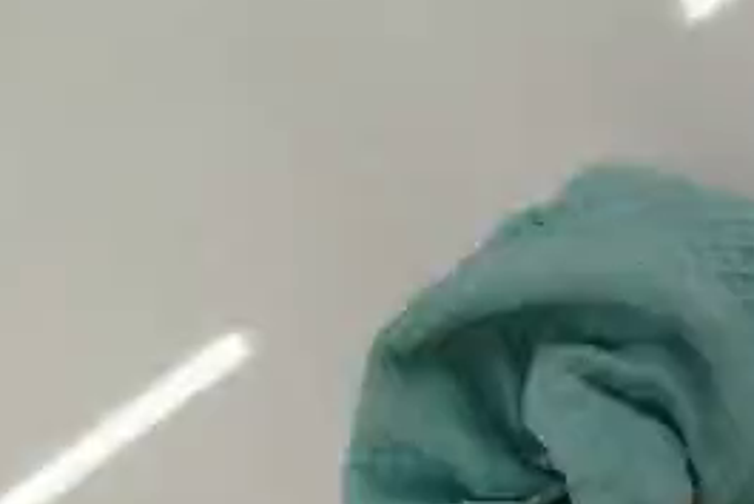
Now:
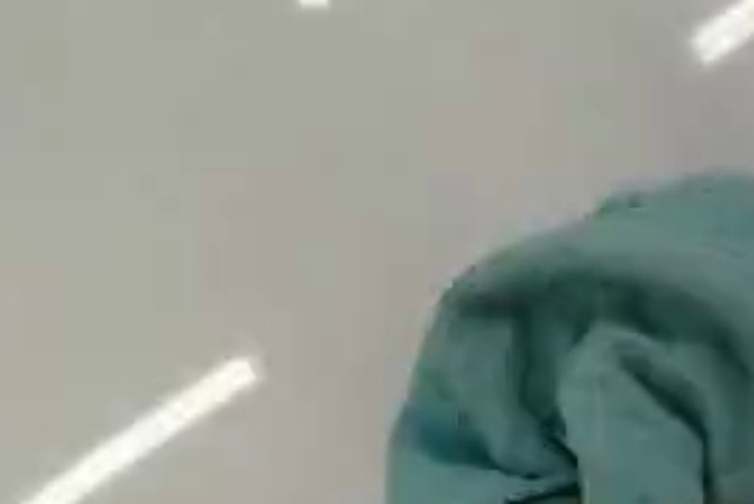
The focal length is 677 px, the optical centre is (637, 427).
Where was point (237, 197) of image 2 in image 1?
out of view
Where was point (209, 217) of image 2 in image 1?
out of view
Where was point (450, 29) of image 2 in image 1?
out of view
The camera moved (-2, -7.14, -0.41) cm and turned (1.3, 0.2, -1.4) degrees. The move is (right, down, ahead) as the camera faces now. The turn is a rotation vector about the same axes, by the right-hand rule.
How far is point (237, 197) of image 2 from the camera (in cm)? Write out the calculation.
Match in image 1: out of view, so can't triangulate
Depth by eye ≈ 22.4 cm
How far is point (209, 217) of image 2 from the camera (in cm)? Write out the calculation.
Match in image 1: out of view, so can't triangulate
Depth by eye ≈ 22.5 cm
